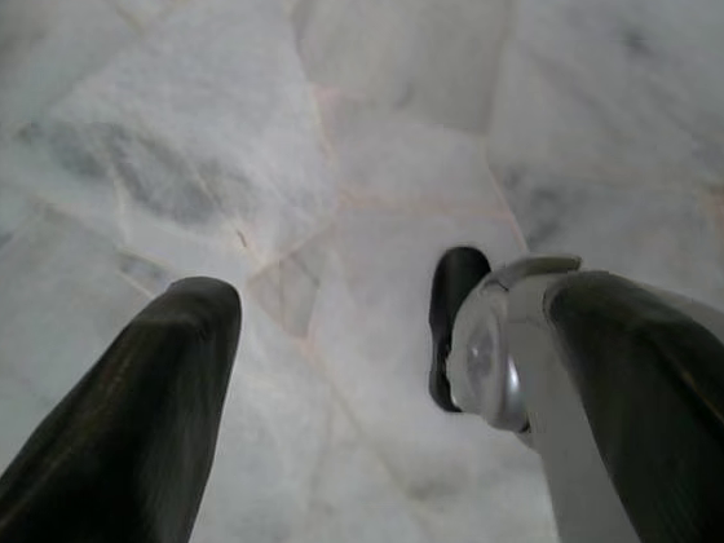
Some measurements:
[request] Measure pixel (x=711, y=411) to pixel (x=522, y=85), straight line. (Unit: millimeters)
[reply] The actual distance between pixel (x=711, y=411) and pixel (x=522, y=85) is close to 603 mm.
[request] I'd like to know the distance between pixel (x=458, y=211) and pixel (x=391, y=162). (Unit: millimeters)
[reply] Pixel (x=391, y=162) lies at a distance from pixel (x=458, y=211) of about 97 mm.
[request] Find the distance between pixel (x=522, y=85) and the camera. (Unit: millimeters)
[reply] Pixel (x=522, y=85) sits 599 mm from the camera.
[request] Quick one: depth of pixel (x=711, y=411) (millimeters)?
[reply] The camera sees pixel (x=711, y=411) at a depth of 60 mm.
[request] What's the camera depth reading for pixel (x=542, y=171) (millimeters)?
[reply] The distance from the camera to pixel (x=542, y=171) comes out to 602 mm.
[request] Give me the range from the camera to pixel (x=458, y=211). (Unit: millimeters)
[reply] The depth of pixel (x=458, y=211) is 609 mm.
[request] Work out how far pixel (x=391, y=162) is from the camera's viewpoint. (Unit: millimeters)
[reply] Pixel (x=391, y=162) appears at a camera distance of 610 mm.
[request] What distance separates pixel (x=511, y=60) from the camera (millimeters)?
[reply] In camera coordinates, pixel (x=511, y=60) has a depth of 598 mm.
